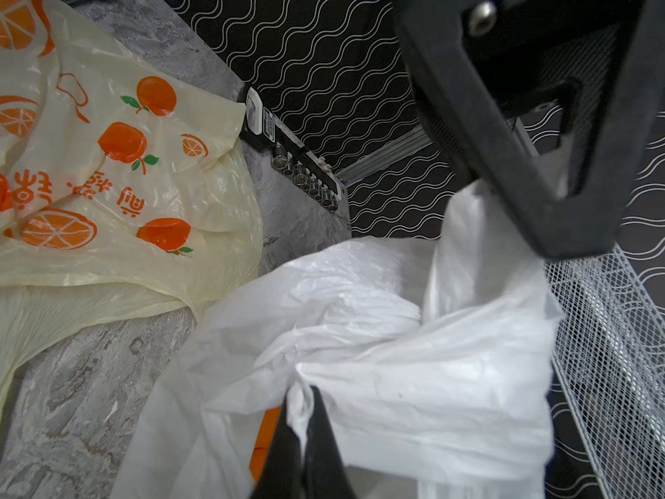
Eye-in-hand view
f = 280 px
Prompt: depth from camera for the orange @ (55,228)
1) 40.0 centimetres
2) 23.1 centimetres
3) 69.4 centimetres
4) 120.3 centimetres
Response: 2

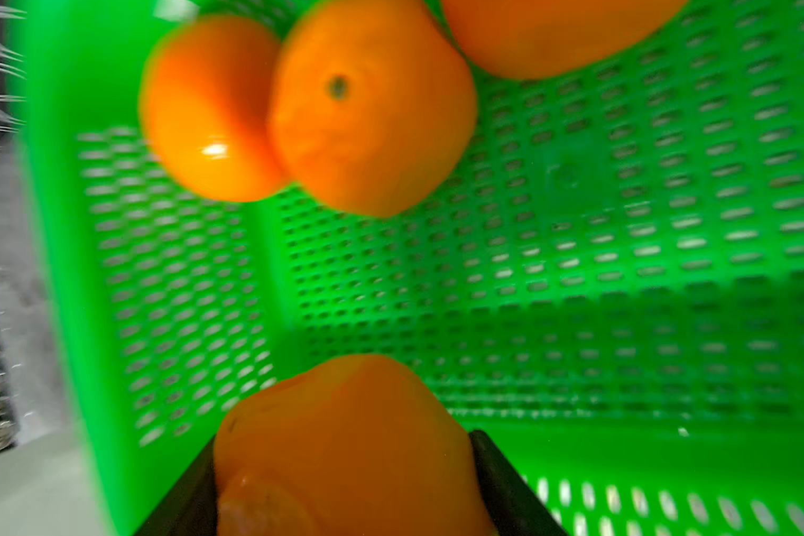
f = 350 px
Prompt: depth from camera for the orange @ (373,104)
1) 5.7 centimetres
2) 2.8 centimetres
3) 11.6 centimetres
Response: 3

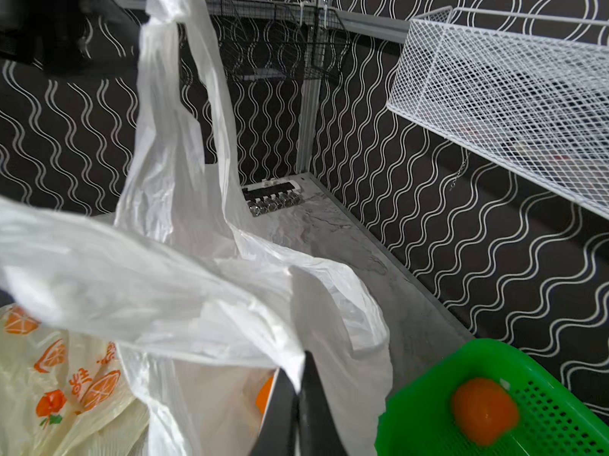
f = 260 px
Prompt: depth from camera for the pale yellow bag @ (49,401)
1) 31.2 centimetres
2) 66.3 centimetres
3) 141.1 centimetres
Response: 1

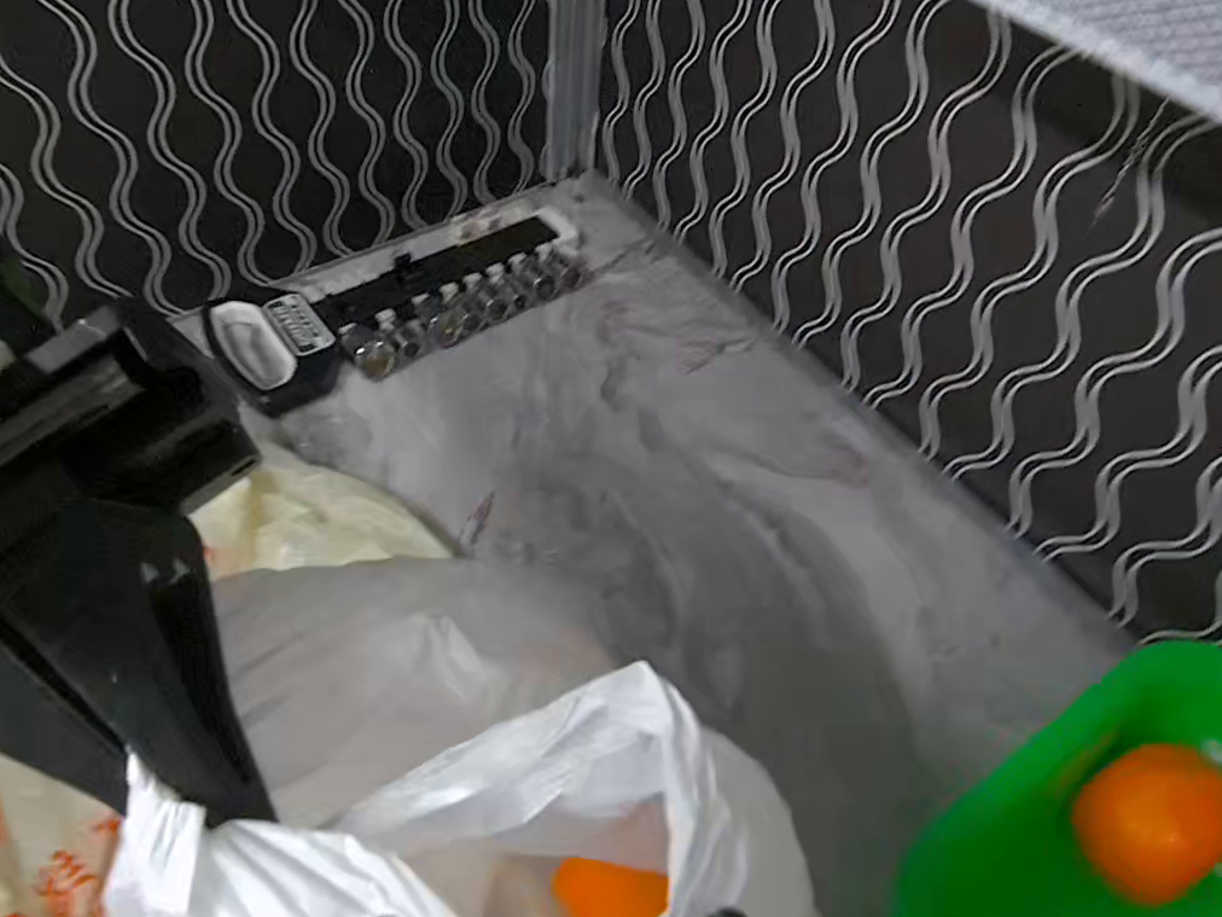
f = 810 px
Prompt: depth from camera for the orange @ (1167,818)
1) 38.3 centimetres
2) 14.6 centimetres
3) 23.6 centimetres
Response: 1

